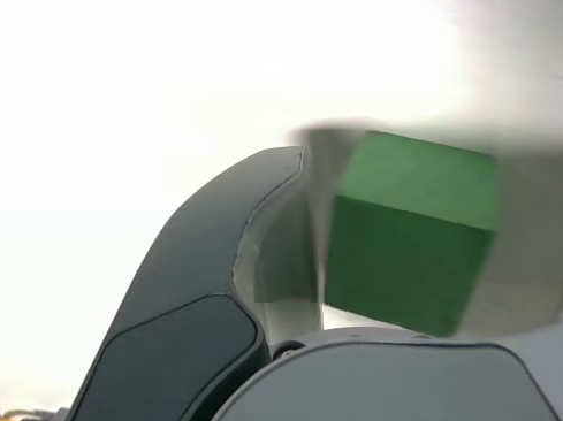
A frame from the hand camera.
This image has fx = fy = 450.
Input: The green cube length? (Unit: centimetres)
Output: roughly 5.3 cm
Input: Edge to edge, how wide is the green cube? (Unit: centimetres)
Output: roughly 3.8 cm
